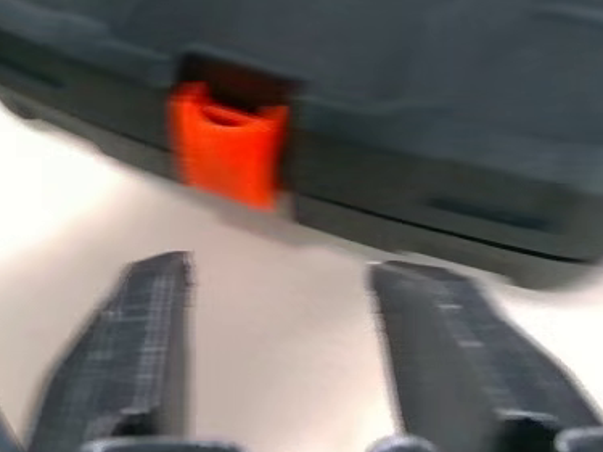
Relative to the spot at pixel (214,444), the spot at pixel (283,113) is further back by 10.5 centimeters.
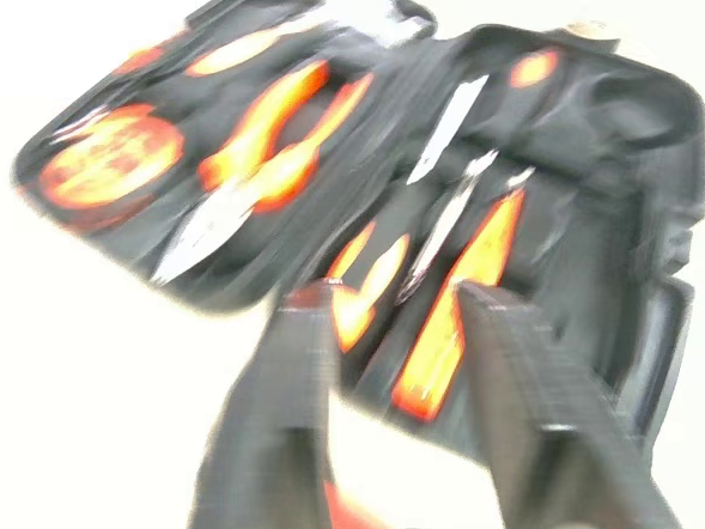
Relative to the spot at pixel (139,159), the spot at pixel (512,56) is further back by 5.8 centimeters.
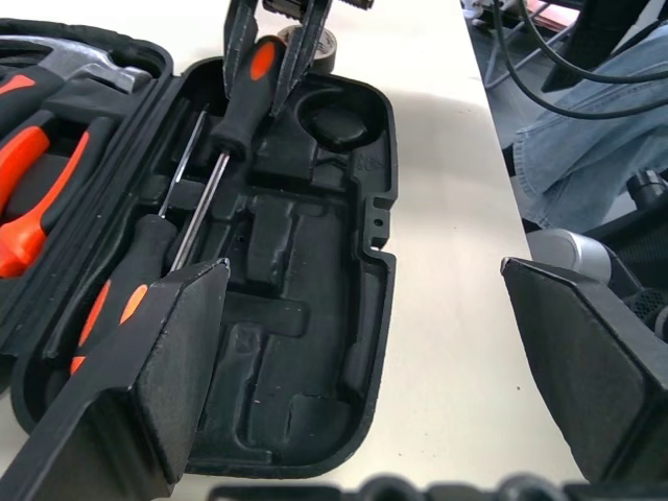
Relative to the spot at pixel (551,387), the spot at pixel (24,314) is further back by 8.1 centimeters.
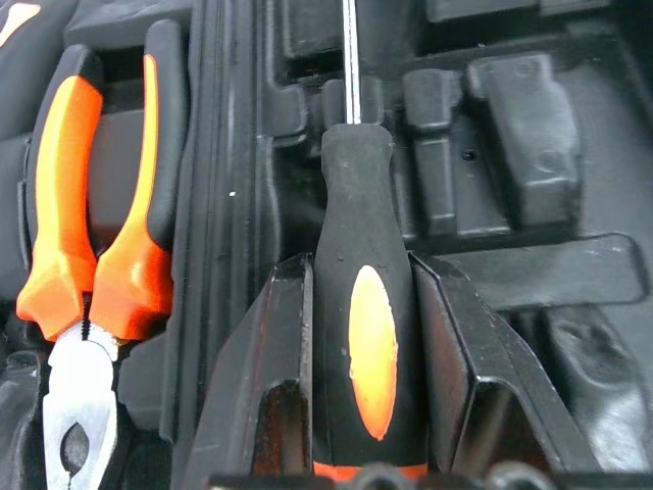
Relative to the spot at pixel (506,355), the spot at pixel (473,112) is further back by 4.8 centimeters.
